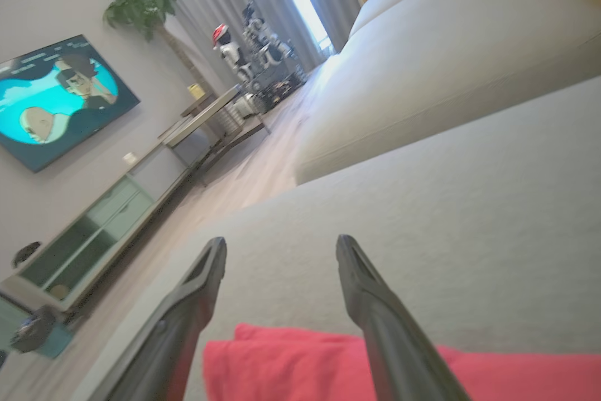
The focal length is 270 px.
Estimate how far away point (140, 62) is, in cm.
270.1
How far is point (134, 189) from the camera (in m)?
2.405
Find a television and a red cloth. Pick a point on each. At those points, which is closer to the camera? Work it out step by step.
Television: at (40, 97), depth ≈ 204.6 cm
Red cloth: at (311, 363), depth ≈ 13.6 cm
Compare the depths: 13.6 < 204.6
Answer: red cloth
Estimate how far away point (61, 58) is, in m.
2.196
